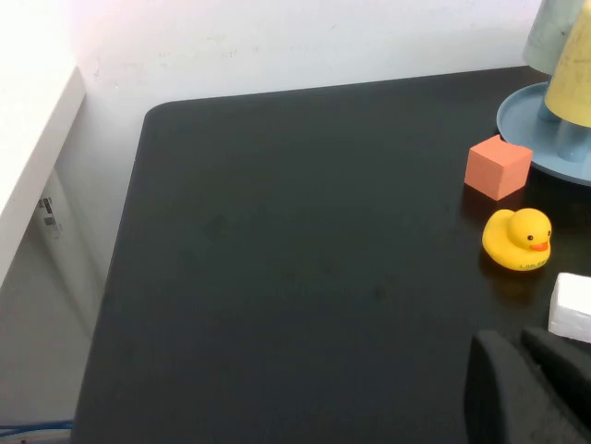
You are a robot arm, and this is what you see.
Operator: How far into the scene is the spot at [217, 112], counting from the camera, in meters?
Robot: 0.64 meters.
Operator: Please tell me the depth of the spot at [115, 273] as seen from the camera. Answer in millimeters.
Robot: 446 millimeters.
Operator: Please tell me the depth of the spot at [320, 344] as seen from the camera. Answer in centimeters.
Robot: 38 centimeters.
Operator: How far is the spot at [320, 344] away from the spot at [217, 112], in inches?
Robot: 14 inches.
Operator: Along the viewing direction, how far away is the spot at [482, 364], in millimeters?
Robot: 106 millimeters.
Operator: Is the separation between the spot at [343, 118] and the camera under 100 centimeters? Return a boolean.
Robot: True
